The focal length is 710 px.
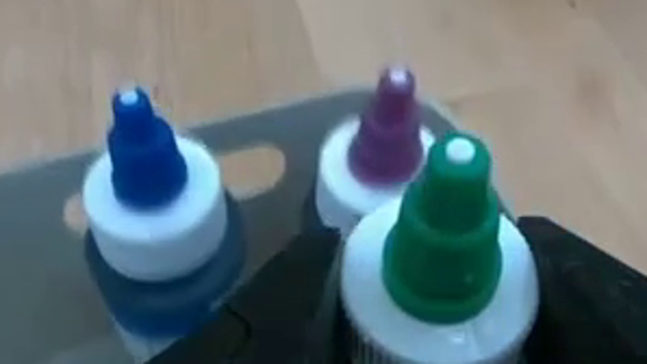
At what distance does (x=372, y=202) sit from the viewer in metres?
0.140

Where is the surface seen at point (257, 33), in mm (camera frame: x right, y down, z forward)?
(-29, -67, 315)

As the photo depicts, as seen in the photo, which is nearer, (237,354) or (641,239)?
(237,354)

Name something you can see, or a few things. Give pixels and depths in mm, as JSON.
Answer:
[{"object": "blue-capped bottle", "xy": [144, 191], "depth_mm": 135}, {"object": "green-capped bottle", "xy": [439, 280], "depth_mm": 84}, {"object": "purple-capped bottle", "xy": [385, 144], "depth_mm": 134}]

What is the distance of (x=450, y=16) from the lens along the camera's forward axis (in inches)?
12.88

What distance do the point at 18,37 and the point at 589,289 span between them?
29.0 cm

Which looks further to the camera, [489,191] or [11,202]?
[11,202]

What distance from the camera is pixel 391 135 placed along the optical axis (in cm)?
13.2

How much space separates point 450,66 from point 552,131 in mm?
53

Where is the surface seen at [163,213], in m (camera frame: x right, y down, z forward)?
(-0.030, 0.006, 0.139)

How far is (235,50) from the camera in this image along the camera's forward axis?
0.308m

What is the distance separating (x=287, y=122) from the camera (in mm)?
183

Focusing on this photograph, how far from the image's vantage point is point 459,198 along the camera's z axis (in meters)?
0.078

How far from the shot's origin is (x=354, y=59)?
308 mm

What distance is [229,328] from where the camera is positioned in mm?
73

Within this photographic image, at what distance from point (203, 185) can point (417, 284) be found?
68 mm

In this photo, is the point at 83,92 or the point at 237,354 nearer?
the point at 237,354
